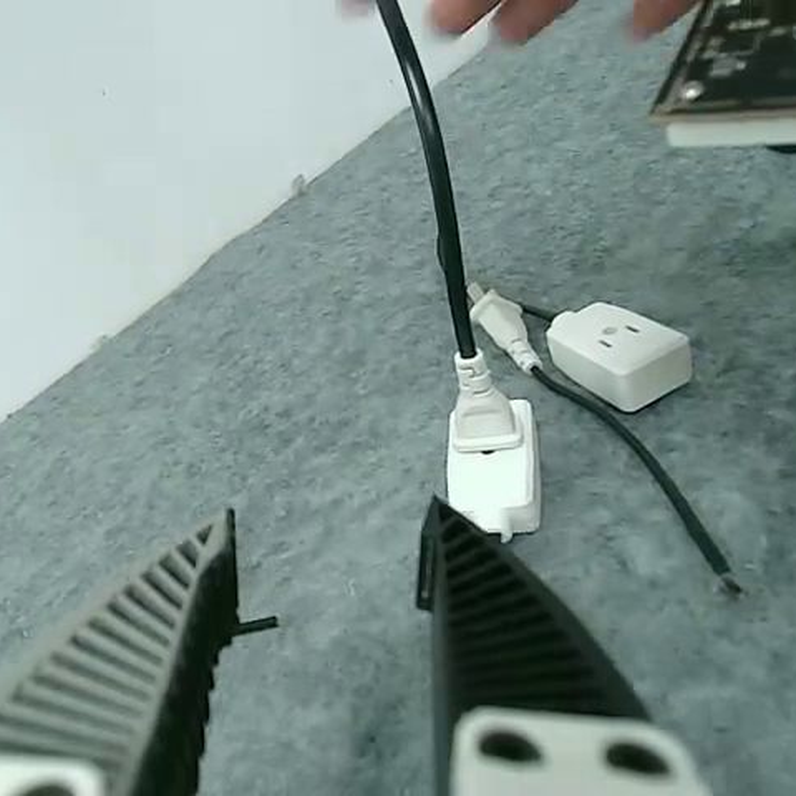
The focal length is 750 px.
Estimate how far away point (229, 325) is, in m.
0.447
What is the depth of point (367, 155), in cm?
56.6
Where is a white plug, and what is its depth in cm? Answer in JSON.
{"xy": [626, 357], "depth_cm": 26.7}
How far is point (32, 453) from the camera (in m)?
0.421
